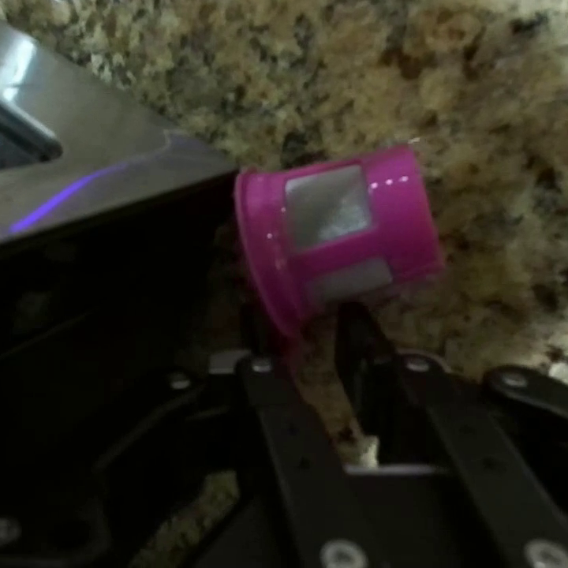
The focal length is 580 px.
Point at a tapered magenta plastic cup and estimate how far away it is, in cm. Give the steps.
Position in the image: (341, 243)
Edge pixels: (246, 260), (430, 212)
Apparent span = √((430 - 246)² + (260 - 212)²) = 190 px
True span ≈ 4.4 cm
Distance from the camera = focal length × true span / apparent span = 580 × 4.4 / 190 = 13.4 cm
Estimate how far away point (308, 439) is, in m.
0.095
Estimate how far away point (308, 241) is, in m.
0.142
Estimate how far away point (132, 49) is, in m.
0.203
